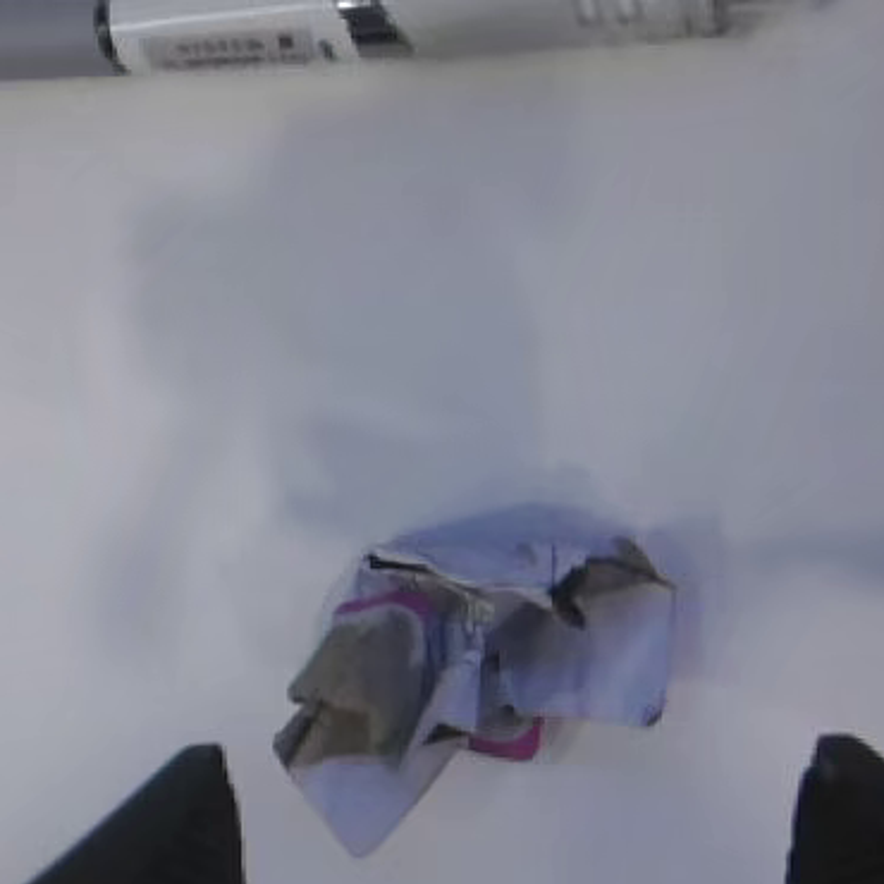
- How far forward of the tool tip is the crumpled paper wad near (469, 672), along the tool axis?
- 3.4cm in the pointing direction.
